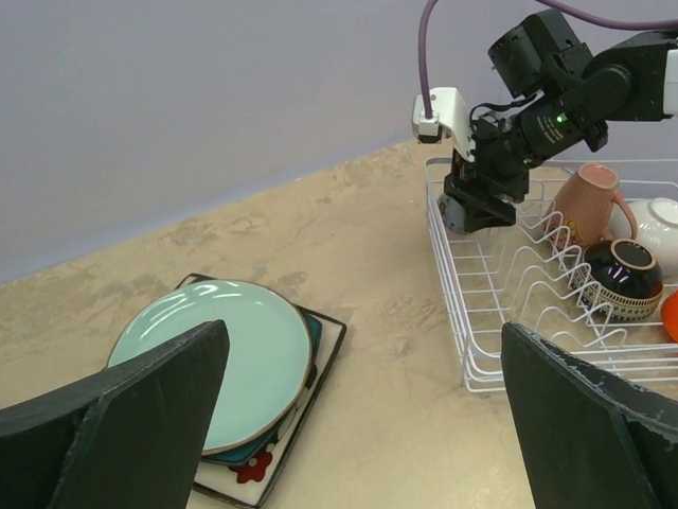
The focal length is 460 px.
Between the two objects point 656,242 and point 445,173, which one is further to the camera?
point 445,173

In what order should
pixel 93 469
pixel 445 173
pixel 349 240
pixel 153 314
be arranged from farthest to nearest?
1. pixel 445 173
2. pixel 349 240
3. pixel 153 314
4. pixel 93 469

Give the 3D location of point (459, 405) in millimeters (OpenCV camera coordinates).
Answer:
(129, 162, 478)

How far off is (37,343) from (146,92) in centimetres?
30.9

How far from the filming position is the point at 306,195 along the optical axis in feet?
2.36

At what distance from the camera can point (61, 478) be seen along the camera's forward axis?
0.08m

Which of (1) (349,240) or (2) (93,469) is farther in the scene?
(1) (349,240)

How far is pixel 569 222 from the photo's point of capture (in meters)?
0.57

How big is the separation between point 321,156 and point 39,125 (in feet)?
1.25

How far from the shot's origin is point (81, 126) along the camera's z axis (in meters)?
0.55

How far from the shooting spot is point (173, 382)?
11.4cm

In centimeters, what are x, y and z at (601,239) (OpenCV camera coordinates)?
(35.3, -2.1, 58.2)

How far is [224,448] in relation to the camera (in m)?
0.41

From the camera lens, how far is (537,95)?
1.342 ft

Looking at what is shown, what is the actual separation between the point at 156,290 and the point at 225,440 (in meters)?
0.25

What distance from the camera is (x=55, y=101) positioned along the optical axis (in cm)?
51.9

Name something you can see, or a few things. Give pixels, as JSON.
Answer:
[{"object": "round teal plate", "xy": [238, 351]}]

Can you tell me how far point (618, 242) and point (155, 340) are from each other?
542mm
